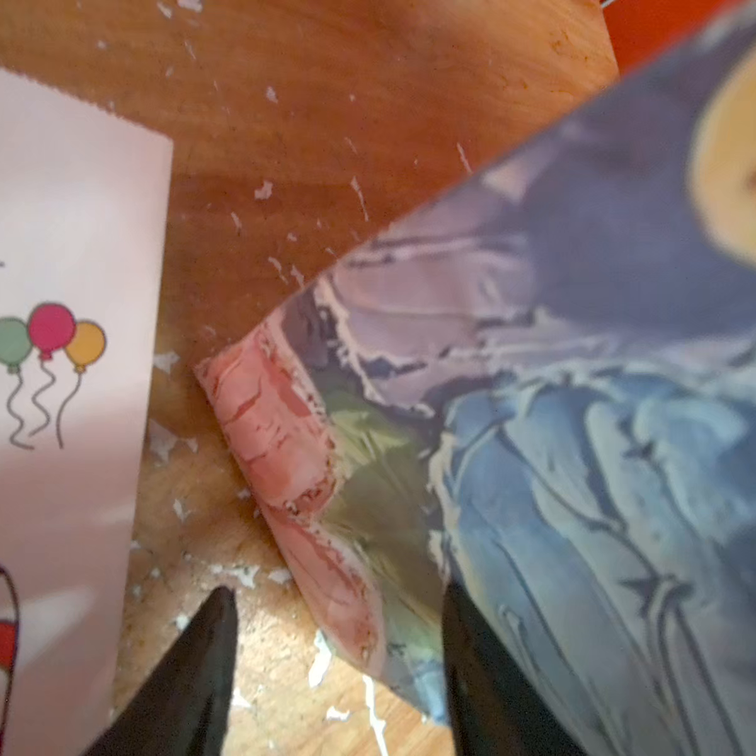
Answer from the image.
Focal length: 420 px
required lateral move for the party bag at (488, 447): right
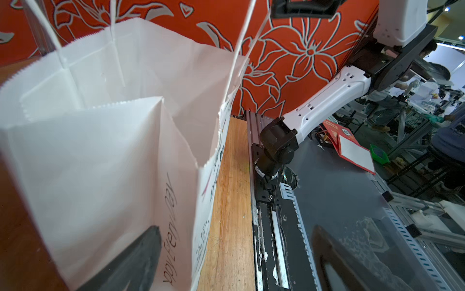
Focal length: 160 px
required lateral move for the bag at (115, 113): left
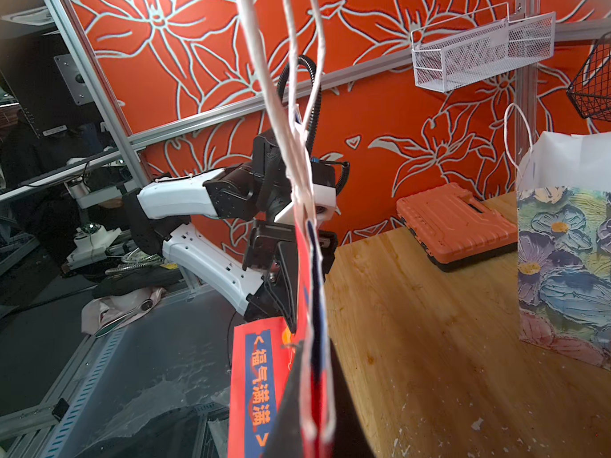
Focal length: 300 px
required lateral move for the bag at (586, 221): right
